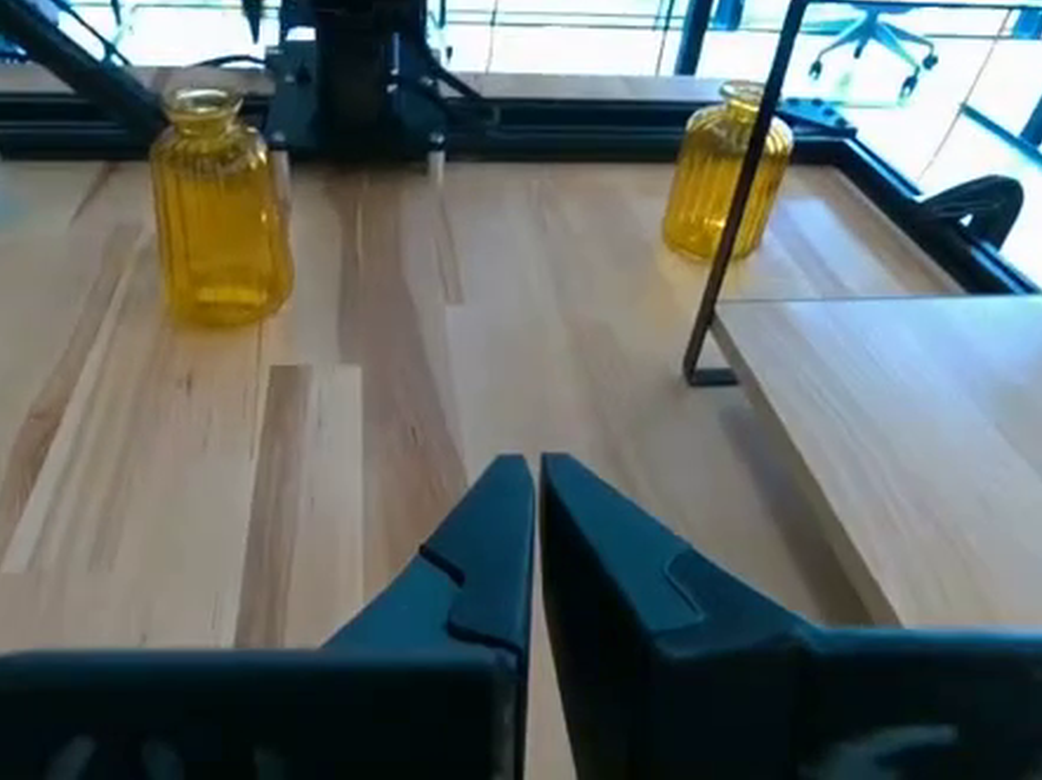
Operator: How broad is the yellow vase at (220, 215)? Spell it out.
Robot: Two inches.
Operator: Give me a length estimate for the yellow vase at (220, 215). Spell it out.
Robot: Four inches.
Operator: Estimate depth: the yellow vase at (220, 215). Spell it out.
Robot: Fourteen inches.
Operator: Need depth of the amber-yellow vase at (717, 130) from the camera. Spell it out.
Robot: Seventeen inches.
